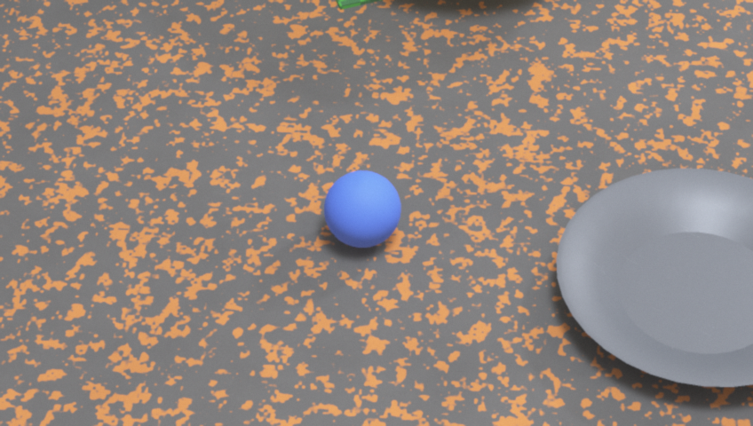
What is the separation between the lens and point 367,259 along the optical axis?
0.878 meters

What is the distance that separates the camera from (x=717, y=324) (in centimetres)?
84.0

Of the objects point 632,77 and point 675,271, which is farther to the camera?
point 632,77

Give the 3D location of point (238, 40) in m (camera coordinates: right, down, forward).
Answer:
(-0.082, -0.102, 1.001)

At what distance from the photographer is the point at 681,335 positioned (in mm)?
835

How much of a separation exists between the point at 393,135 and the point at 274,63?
9.2 cm

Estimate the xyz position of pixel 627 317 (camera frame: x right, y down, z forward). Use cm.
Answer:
(12.5, 5.2, 84.3)

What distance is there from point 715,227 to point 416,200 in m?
0.158

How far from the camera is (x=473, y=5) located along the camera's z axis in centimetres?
102.0

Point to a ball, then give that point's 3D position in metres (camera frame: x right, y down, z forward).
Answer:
[362,209], at (-0.007, -0.002, 0.856)

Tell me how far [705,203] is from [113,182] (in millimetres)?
317

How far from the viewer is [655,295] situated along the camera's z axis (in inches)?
33.61

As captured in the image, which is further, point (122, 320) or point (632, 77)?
point (632, 77)

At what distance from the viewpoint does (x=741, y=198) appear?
88.5 cm

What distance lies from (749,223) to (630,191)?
0.063 m

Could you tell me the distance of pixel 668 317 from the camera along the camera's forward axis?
2.767ft

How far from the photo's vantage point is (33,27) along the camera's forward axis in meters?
1.012

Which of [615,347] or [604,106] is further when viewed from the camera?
[604,106]
